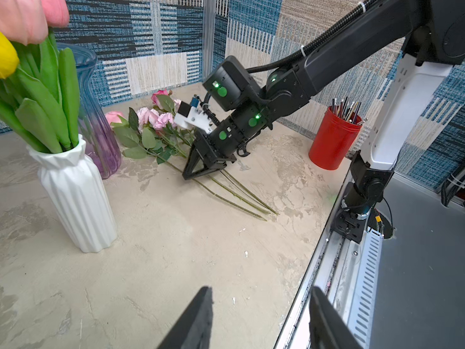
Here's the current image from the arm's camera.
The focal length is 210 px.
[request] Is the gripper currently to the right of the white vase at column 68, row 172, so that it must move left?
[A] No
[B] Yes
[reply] [B]
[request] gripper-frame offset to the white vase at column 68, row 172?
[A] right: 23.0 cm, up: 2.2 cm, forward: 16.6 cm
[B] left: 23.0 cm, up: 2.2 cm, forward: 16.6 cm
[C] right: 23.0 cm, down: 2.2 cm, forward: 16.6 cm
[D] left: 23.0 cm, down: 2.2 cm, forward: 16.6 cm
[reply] [D]
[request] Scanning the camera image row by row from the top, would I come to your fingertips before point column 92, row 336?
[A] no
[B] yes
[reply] [B]
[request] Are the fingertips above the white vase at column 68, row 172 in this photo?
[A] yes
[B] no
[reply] [B]
